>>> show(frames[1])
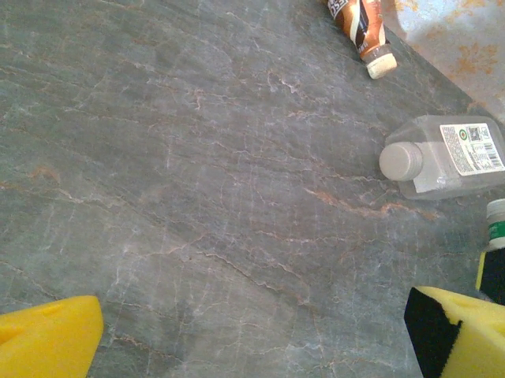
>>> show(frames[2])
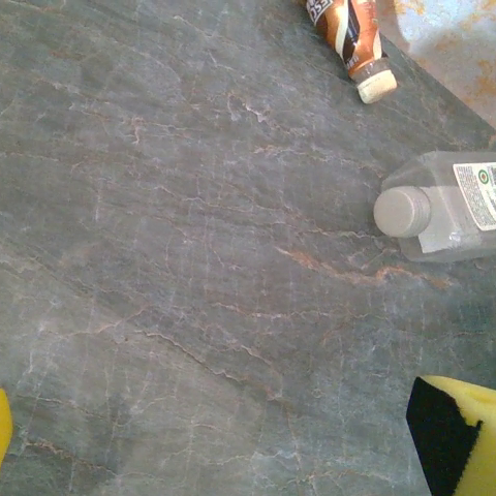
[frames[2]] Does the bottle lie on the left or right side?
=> Right
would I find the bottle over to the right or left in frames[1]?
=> Right
